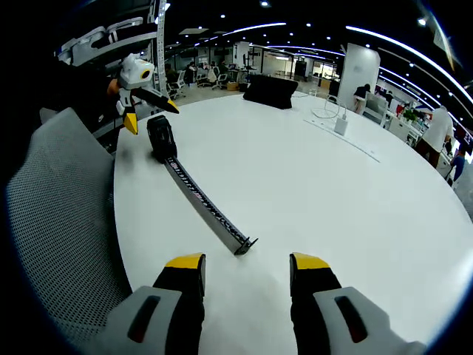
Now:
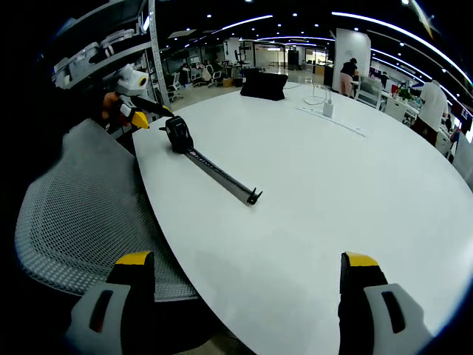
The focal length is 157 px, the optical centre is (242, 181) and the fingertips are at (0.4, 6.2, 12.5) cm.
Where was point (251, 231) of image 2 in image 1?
[235, 291]
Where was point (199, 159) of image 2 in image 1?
[179, 175]
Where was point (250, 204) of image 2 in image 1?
[239, 254]
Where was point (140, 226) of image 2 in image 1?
[100, 243]
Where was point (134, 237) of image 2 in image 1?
[91, 256]
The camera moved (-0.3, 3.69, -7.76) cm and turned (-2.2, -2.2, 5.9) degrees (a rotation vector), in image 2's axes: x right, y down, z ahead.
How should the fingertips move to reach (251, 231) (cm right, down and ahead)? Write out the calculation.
Match in image 1: (235, 291)
Lens distortion: too large to triangulate
Depth by eye ≈ 21.3 cm
Right of the camera = (x - centre x) · depth / focal length = (251 - 242) · 21.3 / 157 = 1.2 cm
Down from the camera = (y - centre y) · depth / focal length = (231 - 181) · 21.3 / 157 = 6.8 cm
From the fingertips = (right, down, depth) - fingertips = (1.2, 6.8, 21.3) - (0.4, 6.2, 12.5) = (0.8, 0.6, 8.8) cm
If I closed now, would that point be between the fingertips? no
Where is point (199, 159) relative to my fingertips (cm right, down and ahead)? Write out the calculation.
Match in image 1: (179, 175)
Lens distortion: small
Corrected for the turn = (179, 175) rotated by (2.2, 2.2, -5.9) degrees = (185, 175)
Disparity in y = 175 - 159 = 16 px
Pixels from centre = 175 - 181 = -6 px
Depth = (focal length · move down - pixels from centre · move ahead) / disparity = (157 · 3.69 - (-6) · (-7.76)) / 16 = (579.33 - 46.56) / 16 = 532.77 / 16 = 33.3 cm
Right of the camera ≈ -9.4 cm
Down from the camera ≈ -4.9 cm
From the fingertips = (right, down, depth) - fingertips = (-9.4, -4.9, 33.3) - (0.4, 6.2, 12.5) = (-9.8, -11.1, 20.8) cm
If I closed now, would that point be between the fingertips? no
